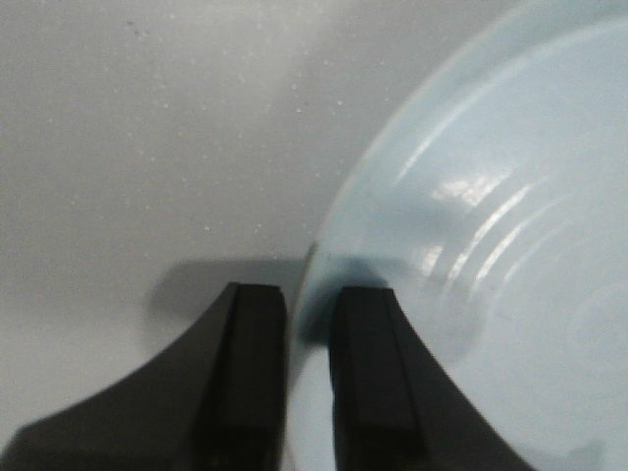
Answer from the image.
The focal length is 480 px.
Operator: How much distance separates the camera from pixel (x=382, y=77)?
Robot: Roughly 110 mm
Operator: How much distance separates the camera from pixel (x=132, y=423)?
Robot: Roughly 63 mm
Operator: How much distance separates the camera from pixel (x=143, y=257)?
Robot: Roughly 119 mm
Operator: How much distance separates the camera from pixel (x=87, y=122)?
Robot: Roughly 108 mm
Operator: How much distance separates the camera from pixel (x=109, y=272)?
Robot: Roughly 120 mm
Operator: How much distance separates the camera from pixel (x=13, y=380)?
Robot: Roughly 127 mm
